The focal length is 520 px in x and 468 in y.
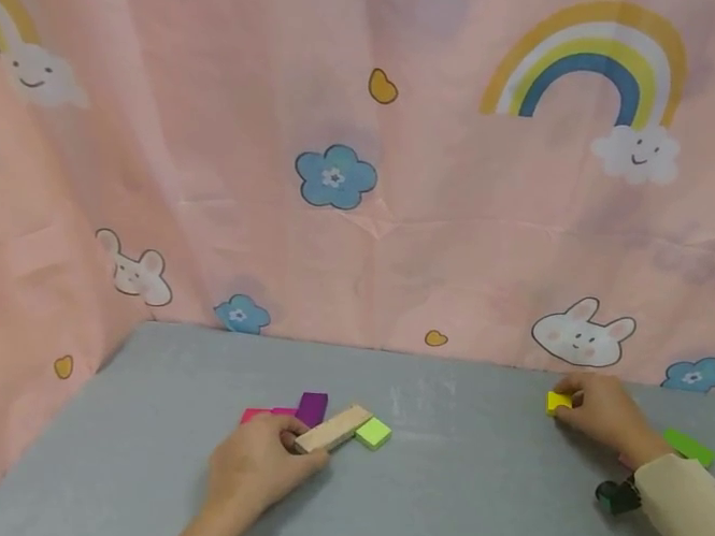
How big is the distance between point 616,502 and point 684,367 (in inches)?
9.78

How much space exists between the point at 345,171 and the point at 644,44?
310 mm

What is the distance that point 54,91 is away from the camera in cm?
61.0

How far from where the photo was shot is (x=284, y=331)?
2.405ft

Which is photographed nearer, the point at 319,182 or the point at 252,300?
the point at 319,182

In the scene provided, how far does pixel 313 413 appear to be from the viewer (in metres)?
0.62

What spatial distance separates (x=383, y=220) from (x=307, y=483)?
1.065ft

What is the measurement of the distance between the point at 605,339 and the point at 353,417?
0.33 meters

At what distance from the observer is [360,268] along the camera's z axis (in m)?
0.64

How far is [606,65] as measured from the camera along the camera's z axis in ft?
1.44

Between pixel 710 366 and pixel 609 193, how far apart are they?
1.007ft

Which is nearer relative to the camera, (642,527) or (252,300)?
(642,527)

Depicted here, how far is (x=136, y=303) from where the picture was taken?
756 millimetres

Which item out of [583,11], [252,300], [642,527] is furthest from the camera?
[252,300]

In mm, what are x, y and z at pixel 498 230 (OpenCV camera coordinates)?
(158, -47, 568)

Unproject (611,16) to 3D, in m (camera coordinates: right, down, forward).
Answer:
(0.209, -0.231, 0.415)

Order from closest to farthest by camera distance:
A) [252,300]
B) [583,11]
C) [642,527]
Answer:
[583,11]
[642,527]
[252,300]

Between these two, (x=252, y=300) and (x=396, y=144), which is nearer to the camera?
(x=396, y=144)

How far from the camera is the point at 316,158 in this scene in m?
0.56

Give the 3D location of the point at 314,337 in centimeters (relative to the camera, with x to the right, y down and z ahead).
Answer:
(-5.7, 10.7, 72.8)

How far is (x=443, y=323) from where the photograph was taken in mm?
672

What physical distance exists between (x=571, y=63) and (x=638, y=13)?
0.07 m

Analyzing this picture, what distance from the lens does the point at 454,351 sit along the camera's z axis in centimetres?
68.8
